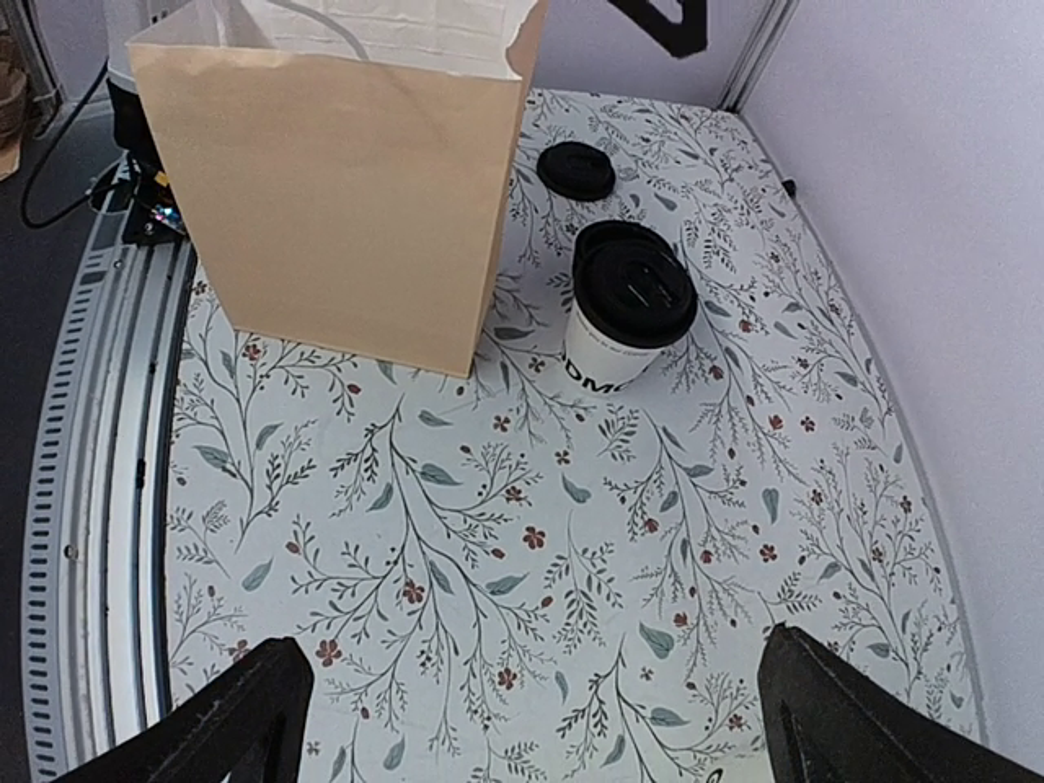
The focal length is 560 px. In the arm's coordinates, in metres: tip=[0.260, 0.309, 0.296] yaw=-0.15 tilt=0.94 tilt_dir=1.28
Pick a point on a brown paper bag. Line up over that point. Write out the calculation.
Brown paper bag: at (338, 180)
Where the gripper would land: (452, 664)
Offset right in the image ≈ -0.080 m
Offset up in the image ≈ 0.229 m
Image right, in the arm's axes = (cos(yaw), sin(yaw)) = (cos(-0.15), sin(-0.15)) = (0.989, -0.149)
Image up, in the arm's axes = (-sin(yaw), cos(yaw)) = (0.149, 0.989)
Move = offset right * image right + offset up * image up = -0.080 * (0.989, -0.149) + 0.229 * (0.149, 0.989) = (-0.045, 0.238) m
Target = tip + move = (0.260, 0.309) + (-0.045, 0.238) = (0.215, 0.547) m
Length of the move = sqrt((-0.045)^2 + 0.238^2) = 0.242 m
Lined up already (within 0.02 m)? 0.242 >= 0.02, so no
